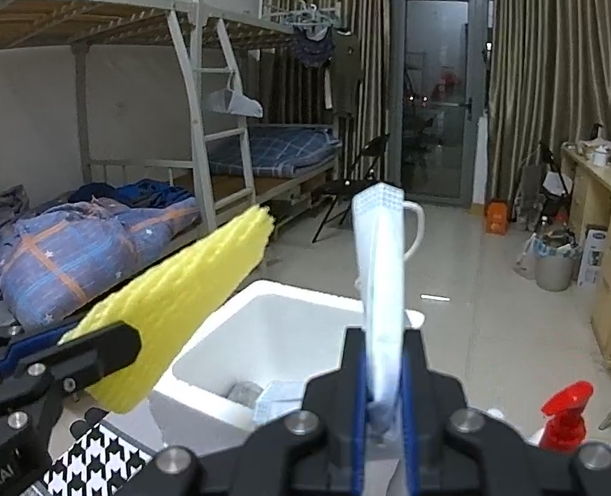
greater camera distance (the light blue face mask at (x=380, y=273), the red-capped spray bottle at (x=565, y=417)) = The red-capped spray bottle.
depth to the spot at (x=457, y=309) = 6.7 ft.
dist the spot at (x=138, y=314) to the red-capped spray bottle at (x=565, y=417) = 0.8 ft.
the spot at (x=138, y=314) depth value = 0.5 ft.
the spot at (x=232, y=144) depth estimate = 10.7 ft.
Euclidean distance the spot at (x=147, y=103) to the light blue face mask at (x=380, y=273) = 9.9 ft.
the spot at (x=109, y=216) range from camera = 4.6 ft.
